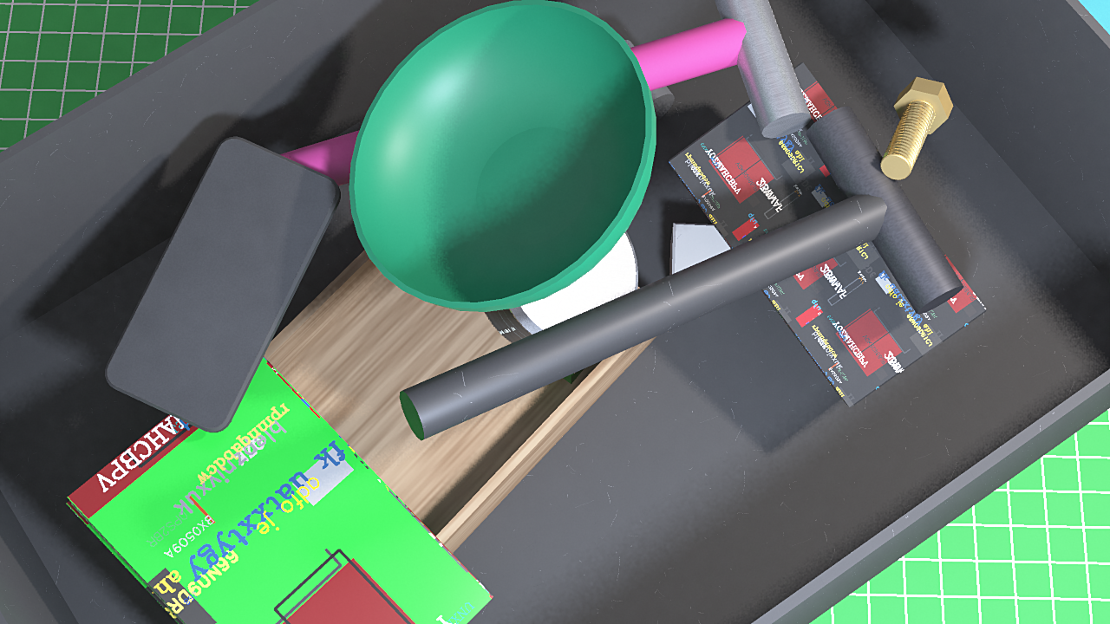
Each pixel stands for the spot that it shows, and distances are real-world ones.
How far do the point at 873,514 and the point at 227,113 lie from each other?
41.8 centimetres

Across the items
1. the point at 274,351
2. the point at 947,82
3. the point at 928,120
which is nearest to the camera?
the point at 928,120

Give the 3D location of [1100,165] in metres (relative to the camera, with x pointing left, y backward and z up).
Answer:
(-0.295, -0.898, 0.079)

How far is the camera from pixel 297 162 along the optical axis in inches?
34.13

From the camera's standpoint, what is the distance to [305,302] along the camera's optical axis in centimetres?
96.7

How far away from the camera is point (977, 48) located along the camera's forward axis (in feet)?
3.091

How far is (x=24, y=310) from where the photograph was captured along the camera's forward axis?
95.0 cm

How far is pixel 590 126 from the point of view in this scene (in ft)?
2.767

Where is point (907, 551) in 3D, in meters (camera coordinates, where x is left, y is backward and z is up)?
(-0.191, -0.903, -0.130)

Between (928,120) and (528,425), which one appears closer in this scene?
(928,120)

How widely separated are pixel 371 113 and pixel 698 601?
1.036 ft

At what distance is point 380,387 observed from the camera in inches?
37.23

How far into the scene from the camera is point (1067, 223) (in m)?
0.967

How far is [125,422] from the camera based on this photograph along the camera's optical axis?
0.944m

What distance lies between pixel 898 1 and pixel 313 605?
492 millimetres

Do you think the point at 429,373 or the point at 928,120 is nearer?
the point at 928,120

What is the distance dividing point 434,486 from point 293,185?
188 mm
